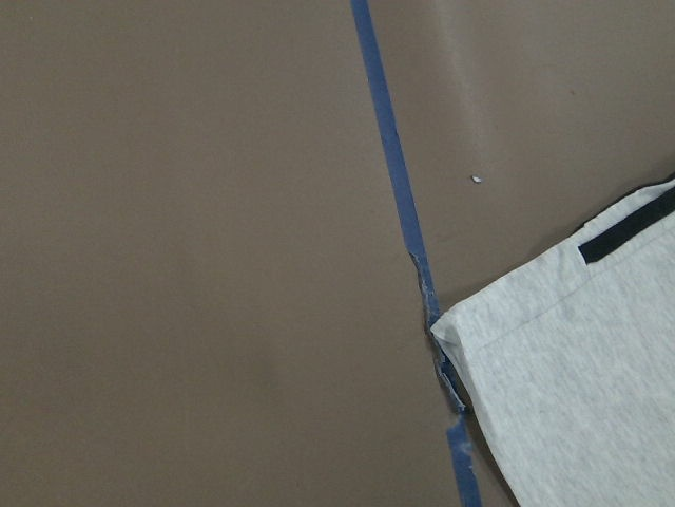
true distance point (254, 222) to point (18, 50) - 6.1 inches
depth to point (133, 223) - 9.6 inches
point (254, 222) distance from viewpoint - 10.0 inches
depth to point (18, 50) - 10.1 inches
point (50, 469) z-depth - 8.5 inches
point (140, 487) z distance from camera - 8.6 inches
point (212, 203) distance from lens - 10.0 inches
